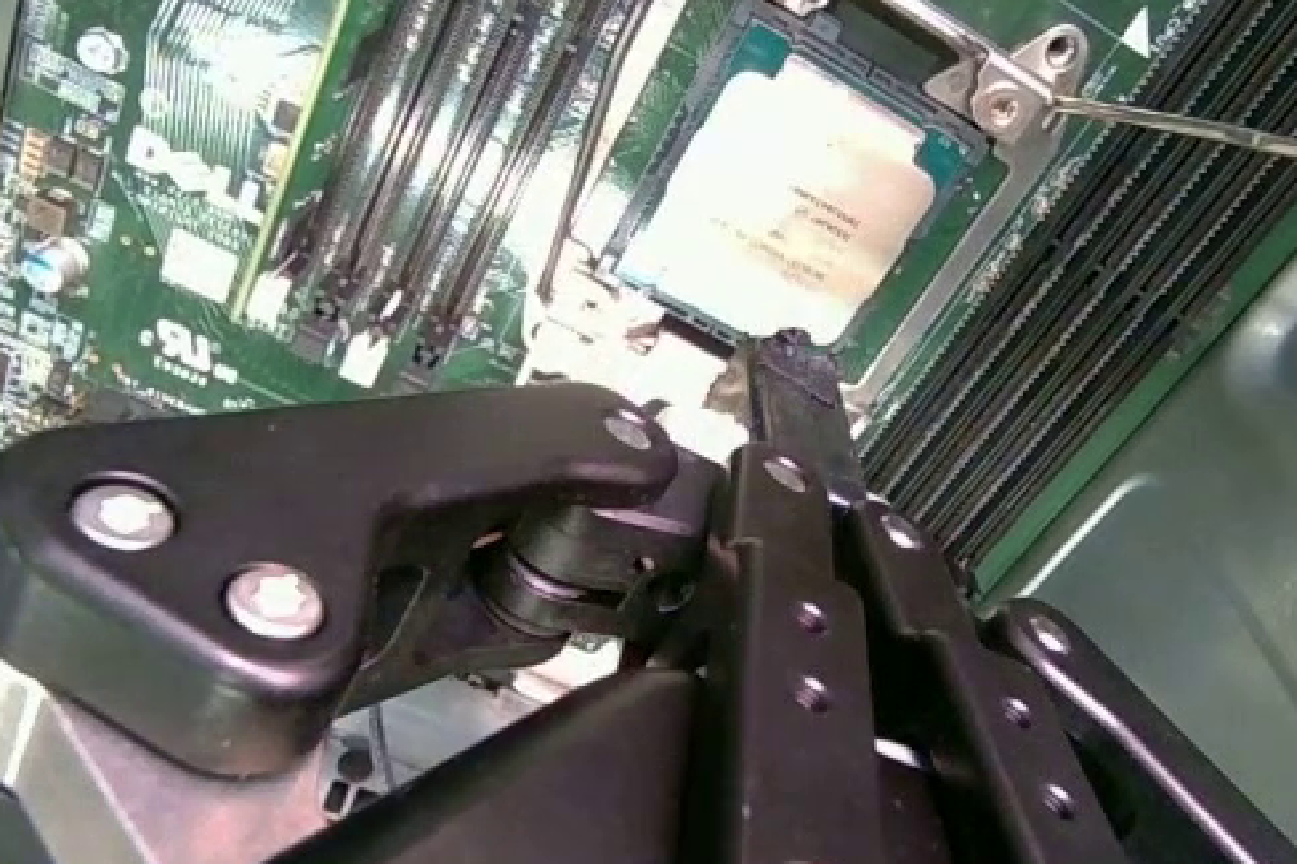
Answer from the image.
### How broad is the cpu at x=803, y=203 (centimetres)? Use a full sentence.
The estimated width of the cpu at x=803, y=203 is 4.4 cm.

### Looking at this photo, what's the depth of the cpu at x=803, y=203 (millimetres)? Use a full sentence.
Measured from the camera, the cpu at x=803, y=203 is 190 mm away.

